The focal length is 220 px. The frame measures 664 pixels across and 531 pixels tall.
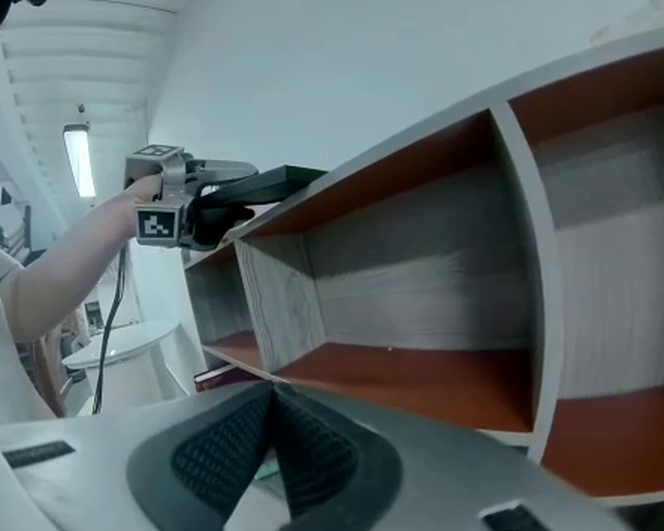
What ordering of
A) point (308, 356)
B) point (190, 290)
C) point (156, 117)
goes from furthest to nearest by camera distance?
1. point (156, 117)
2. point (190, 290)
3. point (308, 356)

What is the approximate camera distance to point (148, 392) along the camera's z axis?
627 millimetres

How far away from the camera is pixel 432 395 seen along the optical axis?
0.20m

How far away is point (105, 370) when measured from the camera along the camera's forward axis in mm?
514

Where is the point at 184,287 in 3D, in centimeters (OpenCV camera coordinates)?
(-73.2, 11.7, 96.9)

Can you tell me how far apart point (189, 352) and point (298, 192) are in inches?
52.10

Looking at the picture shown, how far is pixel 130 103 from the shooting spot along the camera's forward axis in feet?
3.71

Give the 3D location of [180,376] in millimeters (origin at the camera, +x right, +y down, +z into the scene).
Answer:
(-1170, 911, 1424)

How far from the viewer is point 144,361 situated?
65.6 cm

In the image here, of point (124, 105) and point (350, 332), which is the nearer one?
point (350, 332)

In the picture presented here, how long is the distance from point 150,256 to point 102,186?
162.4cm

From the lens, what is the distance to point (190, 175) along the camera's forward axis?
245mm

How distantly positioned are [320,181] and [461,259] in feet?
0.60

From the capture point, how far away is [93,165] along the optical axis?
4.765 ft

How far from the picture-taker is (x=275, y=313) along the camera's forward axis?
325mm

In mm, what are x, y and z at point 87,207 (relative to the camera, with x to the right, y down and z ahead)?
(-3464, -883, 2007)

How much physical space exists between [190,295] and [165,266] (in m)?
1.00

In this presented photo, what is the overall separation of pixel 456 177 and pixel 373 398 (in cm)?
25.4

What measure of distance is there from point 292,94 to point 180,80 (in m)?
0.86

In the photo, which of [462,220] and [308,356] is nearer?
[462,220]

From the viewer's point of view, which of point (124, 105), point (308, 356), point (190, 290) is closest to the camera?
point (308, 356)

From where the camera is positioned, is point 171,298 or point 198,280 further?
point 171,298

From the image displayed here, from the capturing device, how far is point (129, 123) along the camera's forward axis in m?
1.29
